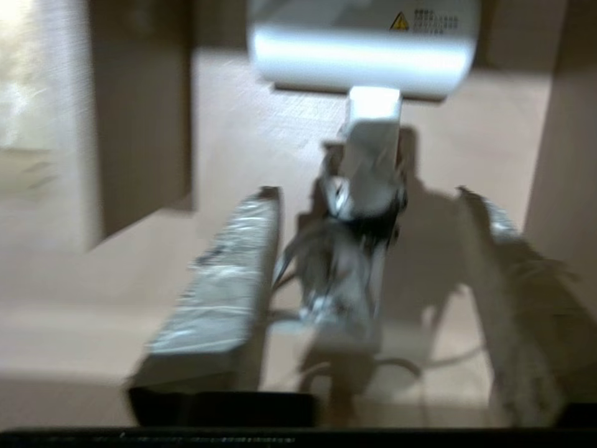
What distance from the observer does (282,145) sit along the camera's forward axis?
0.287 meters

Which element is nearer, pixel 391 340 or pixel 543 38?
pixel 543 38

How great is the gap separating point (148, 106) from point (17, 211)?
0.494 feet

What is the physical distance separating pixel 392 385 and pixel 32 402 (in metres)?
0.280

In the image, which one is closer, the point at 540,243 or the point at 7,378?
the point at 540,243

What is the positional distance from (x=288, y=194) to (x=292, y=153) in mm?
30

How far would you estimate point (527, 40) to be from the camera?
0.819ft

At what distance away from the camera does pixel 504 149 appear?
0.879 ft

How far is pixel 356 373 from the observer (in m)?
0.320

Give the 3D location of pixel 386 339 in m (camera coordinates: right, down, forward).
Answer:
(0.070, 0.091, 0.311)

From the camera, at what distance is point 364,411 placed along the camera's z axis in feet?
1.035

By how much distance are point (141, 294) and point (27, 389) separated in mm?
122

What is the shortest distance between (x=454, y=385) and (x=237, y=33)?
1.013ft

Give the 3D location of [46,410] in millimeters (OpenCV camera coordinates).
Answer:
(-190, 141, 320)

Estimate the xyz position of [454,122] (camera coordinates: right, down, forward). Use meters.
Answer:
(0.109, -0.070, 0.269)

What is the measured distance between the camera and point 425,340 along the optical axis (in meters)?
0.307

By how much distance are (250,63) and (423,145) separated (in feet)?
0.430

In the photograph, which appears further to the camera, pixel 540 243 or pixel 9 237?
pixel 9 237

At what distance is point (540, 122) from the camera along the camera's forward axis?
0.257 m

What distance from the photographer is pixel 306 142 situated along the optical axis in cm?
28.5

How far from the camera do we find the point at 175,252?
311 millimetres
